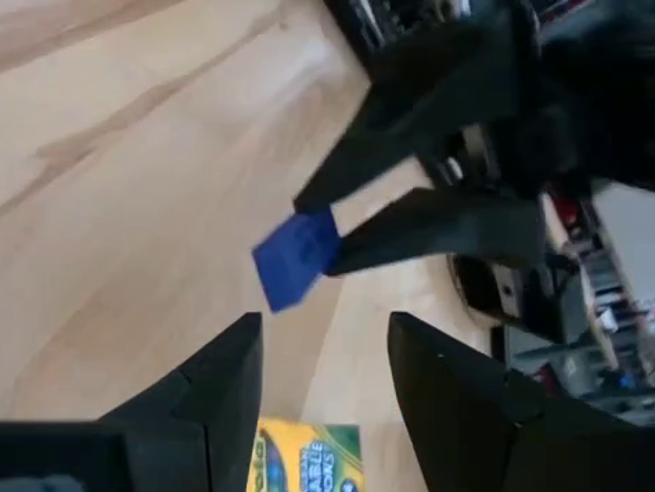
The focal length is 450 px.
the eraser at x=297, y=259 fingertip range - 30 mm
